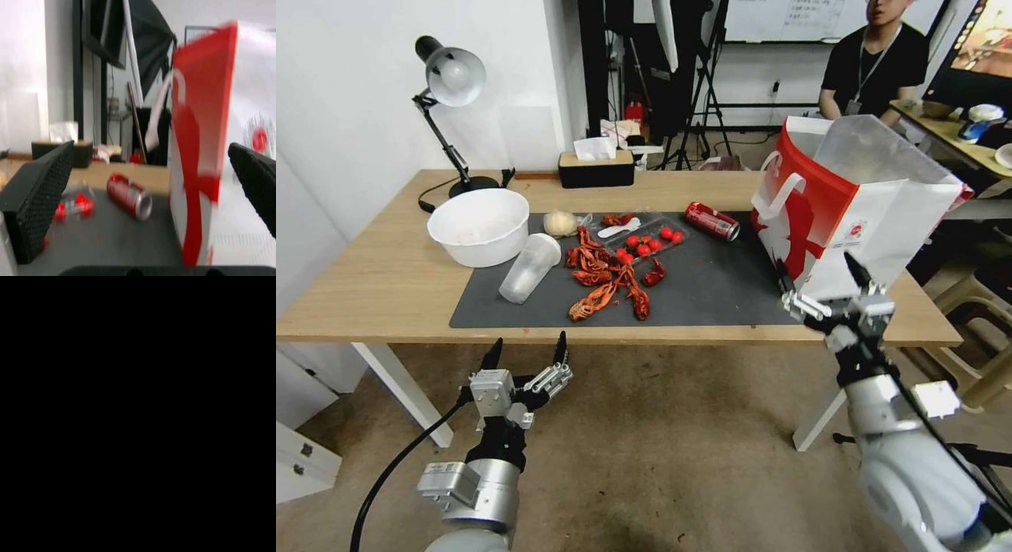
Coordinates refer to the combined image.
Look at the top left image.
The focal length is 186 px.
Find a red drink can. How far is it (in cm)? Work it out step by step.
Pixel: (128, 195)
Endpoints: (108, 179), (151, 212)
Apparent size = √((151 − 108)² + (212 − 179)²) = 54 px
Actual size ≈ 14.6 cm
Distance from the camera = focal length × actual size / apparent size = 186 × 14.6 / 54 = 50.3 cm
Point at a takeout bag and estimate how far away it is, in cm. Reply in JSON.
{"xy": [203, 153], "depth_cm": 23.8}
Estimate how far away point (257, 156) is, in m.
0.099
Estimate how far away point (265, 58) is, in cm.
20.2
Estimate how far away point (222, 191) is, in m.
0.219
